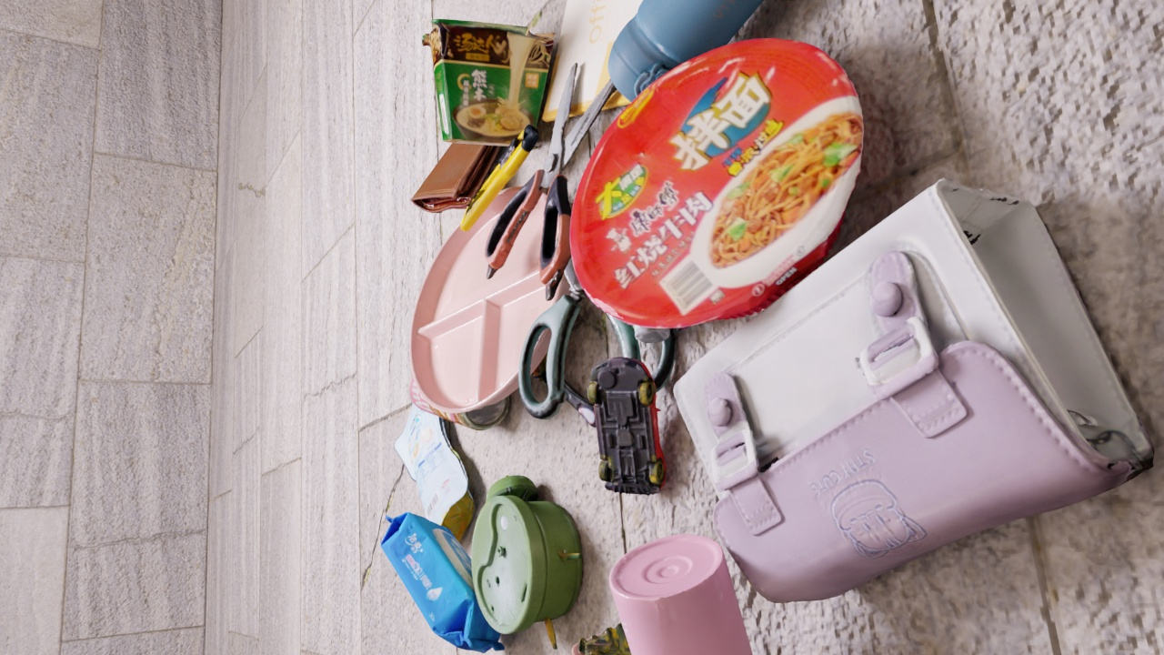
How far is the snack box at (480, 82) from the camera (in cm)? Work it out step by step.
Edge pixels: (422, 41), (553, 41)
True size parallel to the image plane ≈ 12.5 cm
Size in pixels = 553 − 422 = 131 px
Focal length ≈ 830 px
Distance from the camera = focal length × true size ÷ size in pixels = 830 × 12.5 ÷ 131 = 79.2 cm
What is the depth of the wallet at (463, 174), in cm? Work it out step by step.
Edge pixels: (412, 201), (504, 147)
True size parallel to the image plane ≈ 11.7 cm
Size in pixels = √((504 − 412)² + (201 − 147)²) = 107 px
Distance from the camera = focal length × true size ÷ size in pixels = 830 × 11.7 ÷ 107 = 90.8 cm
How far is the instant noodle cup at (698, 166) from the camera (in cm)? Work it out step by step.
Edge pixels: (579, 183), (856, 183)
True size parallel to the image plane ≈ 16.8 cm
Size in pixels = 856 − 579 = 277 px
Distance from the camera = focal length × true size ÷ size in pixels = 830 × 16.8 ÷ 277 = 50.3 cm
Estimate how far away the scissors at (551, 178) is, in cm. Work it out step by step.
Edge pixels: (606, 83), (549, 299)
True size parallel to the image plane ≈ 19.3 cm
Size in pixels = √((606 − 549)² + (299 − 83)²) = 223 px
Distance from the camera = focal length × true size ÷ size in pixels = 830 × 19.3 ÷ 223 = 71.8 cm
